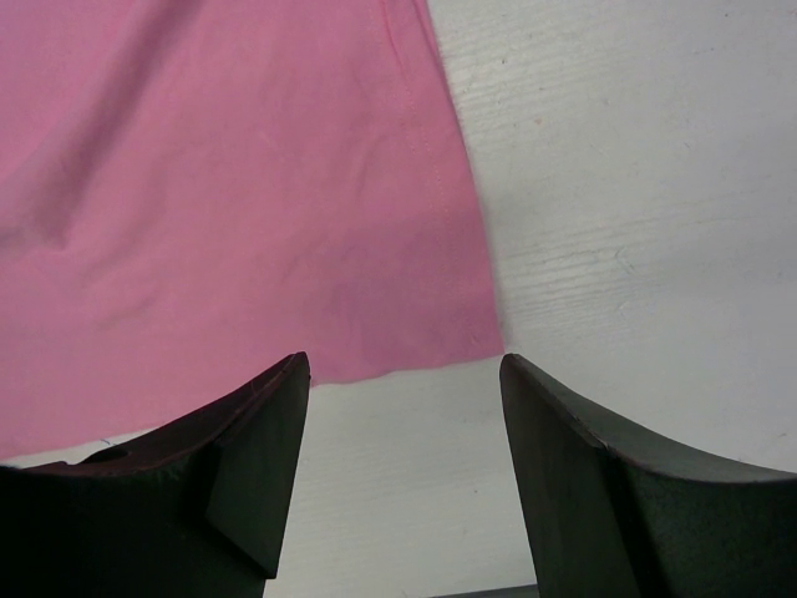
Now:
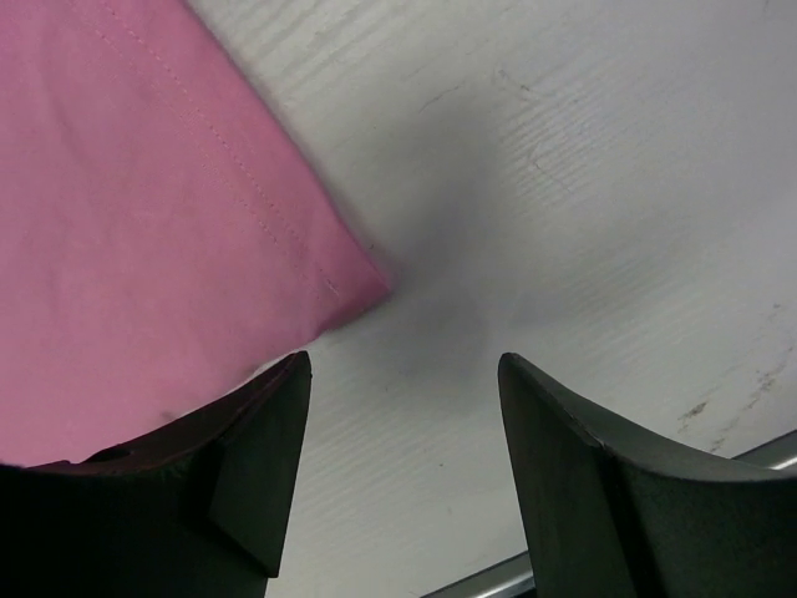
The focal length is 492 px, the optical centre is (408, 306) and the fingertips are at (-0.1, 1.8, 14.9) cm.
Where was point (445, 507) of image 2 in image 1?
[462, 528]
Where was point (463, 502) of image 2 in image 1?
[479, 528]
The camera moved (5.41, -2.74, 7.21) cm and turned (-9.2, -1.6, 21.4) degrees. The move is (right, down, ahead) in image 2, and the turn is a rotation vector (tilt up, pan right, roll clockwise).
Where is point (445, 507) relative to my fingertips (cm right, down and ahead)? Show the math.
In image 1: (462, 528)
Lens distortion: small
With the camera's turn undone = (462, 528) rotated by (9.2, 1.6, -21.4) degrees = (532, 406)
Parallax in y = 406 − 507 = -101 px
Pixels from centre = 406 − 306 = 100 px
Depth = (focal length × move down − pixels from centre × move ahead) ÷ parallax = (492 × (-2.74) − 100 × 7.21) ÷ (-101) = (-1348.08 − 721) ÷ (-101) = -2069.08 ÷ (-101) = 20.5 cm
Right of the camera = (x − centre x) × depth ÷ focal length = (445 − 408) × 20.5 ÷ 492 = 1.5 cm
Down from the camera = (y − centre y) × depth ÷ focal length = (507 − 306) × 20.5 ÷ 492 = 8.4 cm
Offset = (right, down, depth) − fingertips = (1.5, 8.4, 20.5) − (-0.1, 1.8, 14.9) = (1.6, 6.6, 5.6) cm
Would closing now pinch that exact spot? no
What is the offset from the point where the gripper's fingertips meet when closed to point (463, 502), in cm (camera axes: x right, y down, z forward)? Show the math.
In image 1: (479, 528)
Lens distortion: small
With the camera's turn undone = (479, 528) rotated by (9.2, 1.6, -21.4) degrees = (547, 400)
Parallax in y = 400 − 502 = -102 px
Pixels from centre = 400 − 306 = 94 px
Depth = (focal length × move down − pixels from centre × move ahead) ÷ parallax = (492 × (-2.74) − 94 × 7.21) ÷ (-102) = (-1348.08 − 677.74) ÷ (-102) = -2025.82 ÷ (-102) = 19.9 cm
Right of the camera = (x − centre x) × depth ÷ focal length = (463 − 408) × 19.9 ÷ 492 = 2.2 cm
Down from the camera = (y − centre y) × depth ÷ focal length = (502 − 306) × 19.9 ÷ 492 = 7.9 cm
Offset = (right, down, depth) − fingertips = (2.2, 7.9, 19.9) − (-0.1, 1.8, 14.9) = (2.3, 6.1, 5.0) cm
Would closing now pinch that exact spot? no
